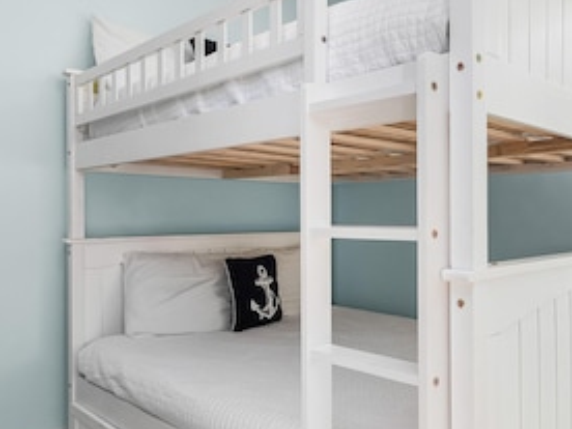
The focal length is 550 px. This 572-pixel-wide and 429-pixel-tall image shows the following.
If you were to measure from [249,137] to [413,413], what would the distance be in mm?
824

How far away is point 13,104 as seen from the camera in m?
2.49

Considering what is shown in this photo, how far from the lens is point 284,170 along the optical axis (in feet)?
8.61

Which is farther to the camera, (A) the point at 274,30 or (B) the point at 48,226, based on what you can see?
(B) the point at 48,226

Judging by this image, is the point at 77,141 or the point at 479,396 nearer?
the point at 479,396

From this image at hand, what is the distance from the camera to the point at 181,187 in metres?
2.93

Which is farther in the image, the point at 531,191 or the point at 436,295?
the point at 531,191

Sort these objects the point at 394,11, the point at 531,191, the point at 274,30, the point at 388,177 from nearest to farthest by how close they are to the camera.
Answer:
1. the point at 394,11
2. the point at 274,30
3. the point at 531,191
4. the point at 388,177

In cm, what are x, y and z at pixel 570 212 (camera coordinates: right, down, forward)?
(127, -1, 224)

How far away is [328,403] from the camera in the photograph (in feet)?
3.93

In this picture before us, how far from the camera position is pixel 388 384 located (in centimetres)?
158

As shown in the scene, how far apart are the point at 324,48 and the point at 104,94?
1385 millimetres

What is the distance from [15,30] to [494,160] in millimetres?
1984

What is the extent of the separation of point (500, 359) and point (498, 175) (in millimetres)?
1704

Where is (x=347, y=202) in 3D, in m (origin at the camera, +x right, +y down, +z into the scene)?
(0.41, -0.07, 3.39)

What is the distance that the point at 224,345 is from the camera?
2.21 metres

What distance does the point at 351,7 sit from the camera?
1.23m

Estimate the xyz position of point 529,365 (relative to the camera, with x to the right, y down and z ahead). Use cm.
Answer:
(50, 31, 104)

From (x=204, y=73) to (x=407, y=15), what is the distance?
0.76 m

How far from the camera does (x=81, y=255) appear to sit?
2.51m

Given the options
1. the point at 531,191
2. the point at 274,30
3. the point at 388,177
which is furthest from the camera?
the point at 388,177

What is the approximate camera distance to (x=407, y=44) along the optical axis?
106cm

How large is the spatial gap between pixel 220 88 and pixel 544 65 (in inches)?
36.5
